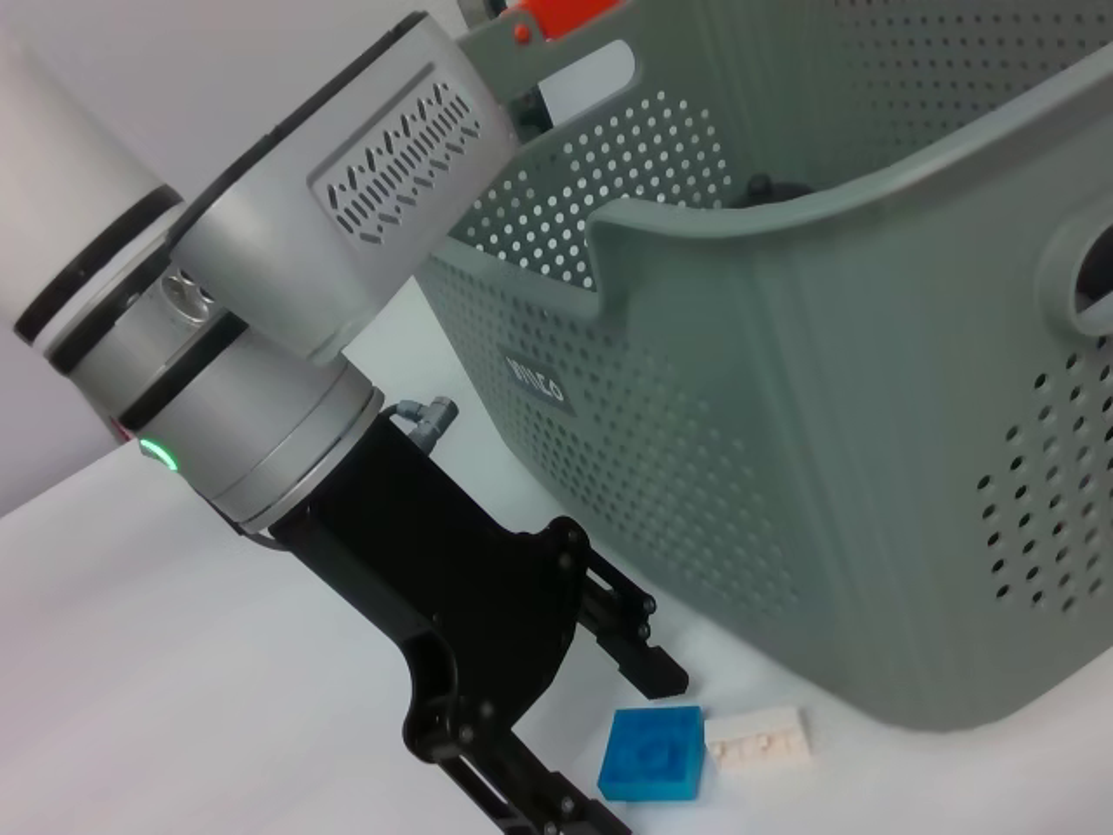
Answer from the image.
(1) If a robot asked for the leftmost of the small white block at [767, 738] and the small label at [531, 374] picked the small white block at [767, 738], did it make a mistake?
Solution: yes
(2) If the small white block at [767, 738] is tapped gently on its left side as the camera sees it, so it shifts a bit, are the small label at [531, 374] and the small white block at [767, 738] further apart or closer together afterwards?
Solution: further apart
